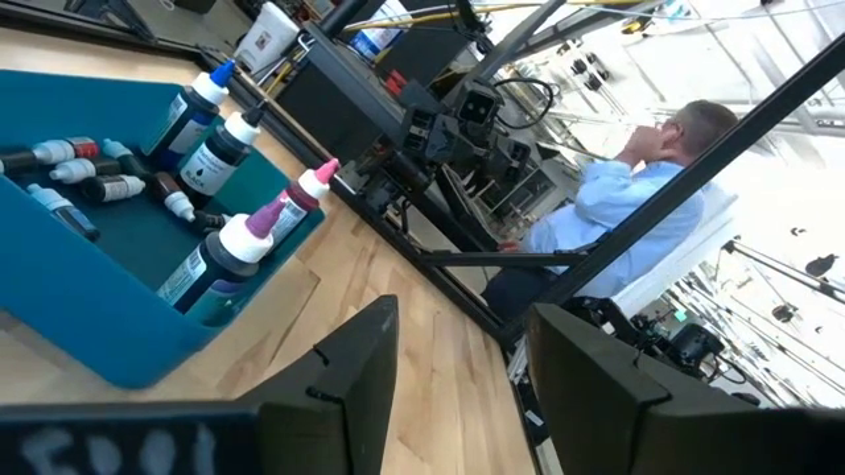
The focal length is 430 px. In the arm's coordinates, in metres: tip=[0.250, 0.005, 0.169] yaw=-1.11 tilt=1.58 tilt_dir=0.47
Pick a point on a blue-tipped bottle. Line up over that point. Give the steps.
Blue-tipped bottle: at (189, 116)
Going straight down, the gripper lands: below the picture
Offset right in the picture: about -0.175 m
Offset up in the picture: about 0.270 m
Picture right, in the arm's axes = (cos(yaw), sin(yaw)) = (cos(-1.11), sin(-1.11)) = (0.445, -0.896)
Picture up, in the arm's axes = (-sin(yaw), cos(yaw)) = (0.896, 0.445)
Move = offset right * picture right + offset up * picture up = -0.175 * (0.445, -0.896) + 0.270 * (0.896, 0.445) = (0.164, 0.277) m
Goal = tip + move = (0.250, 0.005) + (0.164, 0.277) = (0.414, 0.282) m
Distance to move = sqrt(0.164^2 + 0.277^2) = 0.322 m
Already lined up (within 0.02 m)? 0.322 >= 0.02, so no
